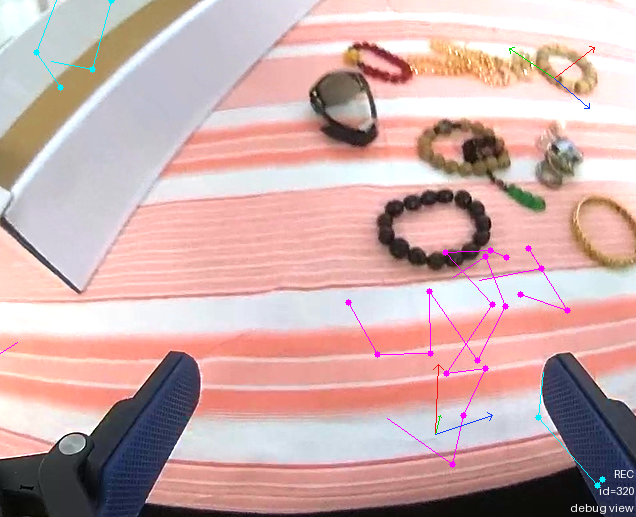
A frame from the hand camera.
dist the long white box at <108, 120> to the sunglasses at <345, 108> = 21 centimetres
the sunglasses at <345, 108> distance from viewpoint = 36 centimetres
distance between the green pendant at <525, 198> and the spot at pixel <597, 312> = 10 centimetres
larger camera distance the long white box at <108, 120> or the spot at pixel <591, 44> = the spot at pixel <591, 44>
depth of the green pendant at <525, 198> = 29 centimetres
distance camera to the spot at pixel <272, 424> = 23 centimetres
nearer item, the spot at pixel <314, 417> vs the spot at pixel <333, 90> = the spot at pixel <314, 417>
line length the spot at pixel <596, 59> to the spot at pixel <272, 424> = 54 centimetres
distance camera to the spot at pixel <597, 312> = 24 centimetres
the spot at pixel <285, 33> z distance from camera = 43 centimetres
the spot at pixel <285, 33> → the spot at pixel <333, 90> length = 16 centimetres
